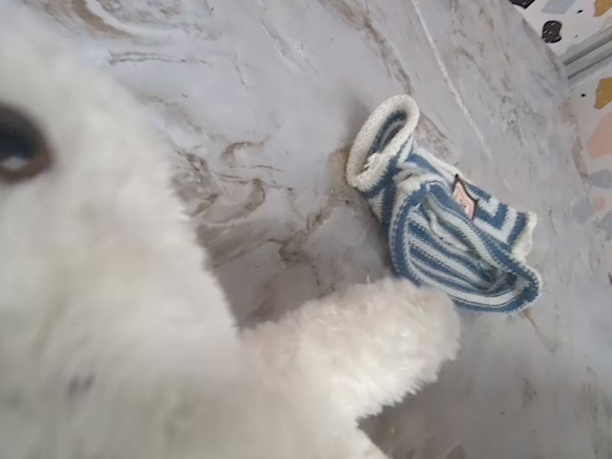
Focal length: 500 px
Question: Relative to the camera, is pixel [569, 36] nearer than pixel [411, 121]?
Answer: nope

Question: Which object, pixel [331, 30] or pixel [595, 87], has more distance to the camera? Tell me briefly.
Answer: In this photo, of pixel [331, 30] and pixel [595, 87], the more distant one is pixel [595, 87].

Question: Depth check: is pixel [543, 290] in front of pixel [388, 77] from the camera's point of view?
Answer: nope

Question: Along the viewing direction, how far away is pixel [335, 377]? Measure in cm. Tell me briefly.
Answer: The camera sees pixel [335, 377] at a depth of 14.3 cm.

